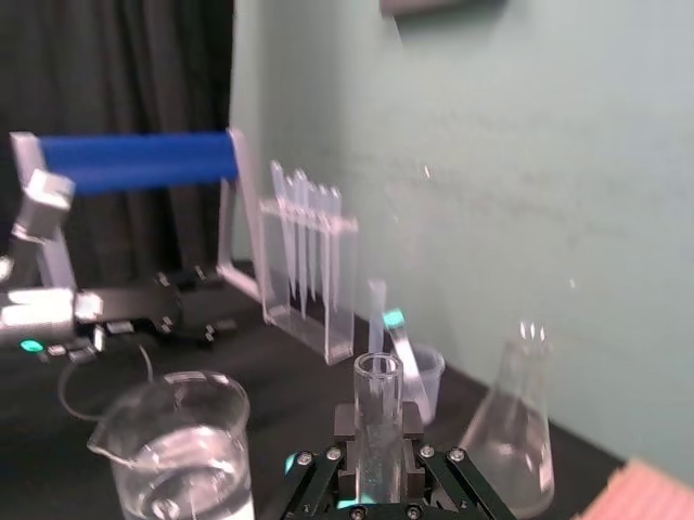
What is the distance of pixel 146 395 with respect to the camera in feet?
1.028

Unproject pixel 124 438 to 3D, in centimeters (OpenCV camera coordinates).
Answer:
(-15.5, 11.8, 29.0)

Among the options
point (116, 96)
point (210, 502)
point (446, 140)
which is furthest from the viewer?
point (116, 96)

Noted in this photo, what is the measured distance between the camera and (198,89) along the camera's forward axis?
36.57 inches

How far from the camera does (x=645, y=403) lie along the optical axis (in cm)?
63.7

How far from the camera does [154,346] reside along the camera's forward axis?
1.944 ft

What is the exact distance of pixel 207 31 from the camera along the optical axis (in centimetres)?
109.4

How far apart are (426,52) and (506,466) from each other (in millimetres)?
733

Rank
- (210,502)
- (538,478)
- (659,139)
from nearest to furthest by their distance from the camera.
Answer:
(210,502), (538,478), (659,139)

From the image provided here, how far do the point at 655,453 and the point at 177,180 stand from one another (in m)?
0.829

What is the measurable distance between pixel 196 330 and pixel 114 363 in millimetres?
190

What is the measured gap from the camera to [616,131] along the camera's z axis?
591 mm

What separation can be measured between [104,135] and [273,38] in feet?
1.720

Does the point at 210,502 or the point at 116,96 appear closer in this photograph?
the point at 210,502

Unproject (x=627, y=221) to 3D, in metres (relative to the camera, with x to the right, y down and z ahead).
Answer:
(0.395, -0.065, 0.605)

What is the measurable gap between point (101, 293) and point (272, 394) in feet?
0.713

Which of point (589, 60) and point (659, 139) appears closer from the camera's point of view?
point (659, 139)

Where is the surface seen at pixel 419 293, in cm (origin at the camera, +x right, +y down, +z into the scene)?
(15.3, 5.9, 96.2)

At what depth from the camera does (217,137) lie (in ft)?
2.202

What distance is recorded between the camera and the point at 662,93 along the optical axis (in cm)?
54.4

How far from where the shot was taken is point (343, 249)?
1.760 ft

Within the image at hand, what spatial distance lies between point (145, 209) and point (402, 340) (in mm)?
831

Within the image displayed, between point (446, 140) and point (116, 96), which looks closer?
point (446, 140)
